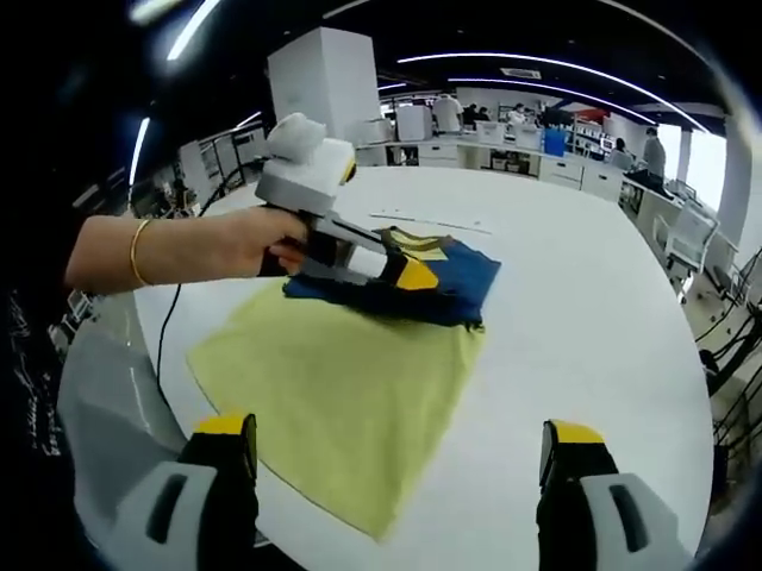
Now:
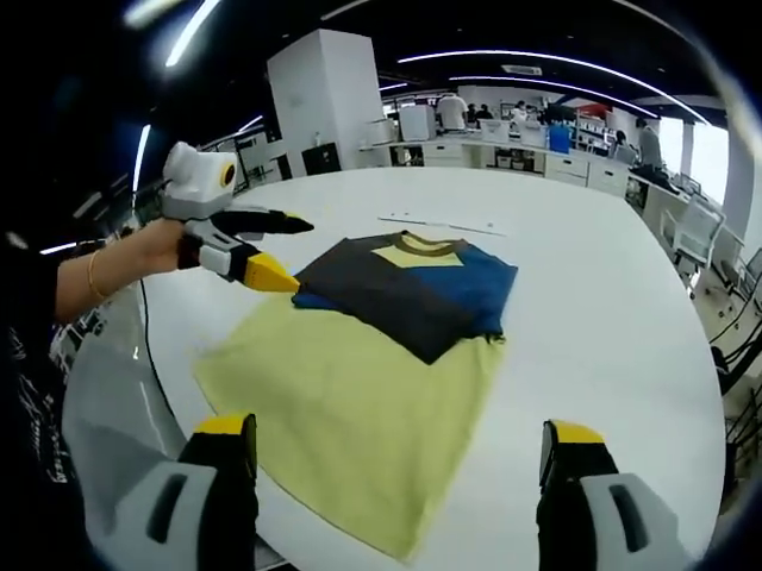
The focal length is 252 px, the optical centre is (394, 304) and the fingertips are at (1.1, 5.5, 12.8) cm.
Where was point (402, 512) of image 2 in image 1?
[379, 492]
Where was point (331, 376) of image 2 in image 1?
[316, 360]
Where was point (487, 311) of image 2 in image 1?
[469, 302]
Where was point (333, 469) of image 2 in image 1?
[315, 447]
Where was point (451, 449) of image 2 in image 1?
[428, 431]
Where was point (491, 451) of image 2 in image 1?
[467, 435]
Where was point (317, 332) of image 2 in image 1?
[305, 319]
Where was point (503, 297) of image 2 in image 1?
[484, 290]
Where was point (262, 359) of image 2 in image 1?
[252, 345]
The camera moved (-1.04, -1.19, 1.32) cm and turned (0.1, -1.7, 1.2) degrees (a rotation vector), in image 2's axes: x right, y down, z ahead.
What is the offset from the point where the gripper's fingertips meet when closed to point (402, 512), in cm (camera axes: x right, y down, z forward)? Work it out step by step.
In image 1: (379, 492)
Lens distortion: too large to triangulate
Depth ≈ 14.4 cm
Right of the camera ≈ 0.6 cm
Down from the camera ≈ 15.9 cm
From the fingertips = (right, down, depth) − fingertips = (0.6, 15.9, 14.4) − (1.1, 5.5, 12.8) = (-0.5, 10.4, 1.6) cm
Is that point where the fingertips would close? no
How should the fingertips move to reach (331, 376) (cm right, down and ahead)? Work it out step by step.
In image 1: (316, 360)
Lens distortion: too large to triangulate
Depth ≈ 25.5 cm
Right of the camera ≈ -6.7 cm
Down from the camera ≈ 7.7 cm
From the fingertips = (right, down, depth) − fingertips = (-6.7, 7.7, 25.5) − (1.1, 5.5, 12.8) = (-7.8, 2.2, 12.7) cm
Is that point where the fingertips would close? no
